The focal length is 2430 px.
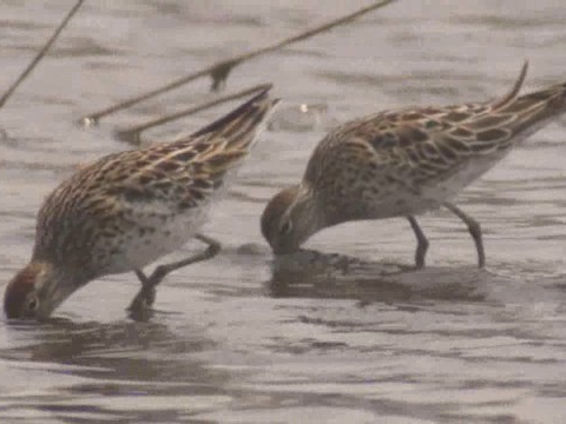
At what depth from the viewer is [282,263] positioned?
534 inches

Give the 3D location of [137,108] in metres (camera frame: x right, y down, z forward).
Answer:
(-1.06, -0.75, 17.58)

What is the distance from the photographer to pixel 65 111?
17.3m

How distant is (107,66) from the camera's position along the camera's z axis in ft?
61.4

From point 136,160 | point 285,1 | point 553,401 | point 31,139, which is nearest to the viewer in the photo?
point 553,401

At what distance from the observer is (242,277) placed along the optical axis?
13.1 meters

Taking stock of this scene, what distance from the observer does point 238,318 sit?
11.8 m

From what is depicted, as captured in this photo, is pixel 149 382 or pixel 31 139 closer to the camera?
pixel 149 382

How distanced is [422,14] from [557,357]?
9.86m

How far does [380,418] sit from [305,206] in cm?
456

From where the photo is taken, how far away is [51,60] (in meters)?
18.9

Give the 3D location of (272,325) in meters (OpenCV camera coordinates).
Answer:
(-0.05, 0.55, 11.64)

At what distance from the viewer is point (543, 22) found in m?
20.0

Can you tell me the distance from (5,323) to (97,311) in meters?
0.74

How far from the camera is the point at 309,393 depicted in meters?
10.1

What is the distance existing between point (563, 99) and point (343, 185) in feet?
4.56

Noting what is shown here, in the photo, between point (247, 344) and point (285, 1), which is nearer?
point (247, 344)

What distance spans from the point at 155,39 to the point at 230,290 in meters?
7.16

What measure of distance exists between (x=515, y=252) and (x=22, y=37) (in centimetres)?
700

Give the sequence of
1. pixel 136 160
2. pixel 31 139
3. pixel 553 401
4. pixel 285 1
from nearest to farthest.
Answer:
pixel 553 401, pixel 136 160, pixel 31 139, pixel 285 1

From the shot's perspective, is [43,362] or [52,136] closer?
[43,362]

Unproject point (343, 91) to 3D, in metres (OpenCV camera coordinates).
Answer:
(0.44, -0.88, 17.74)

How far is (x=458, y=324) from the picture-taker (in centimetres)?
1161
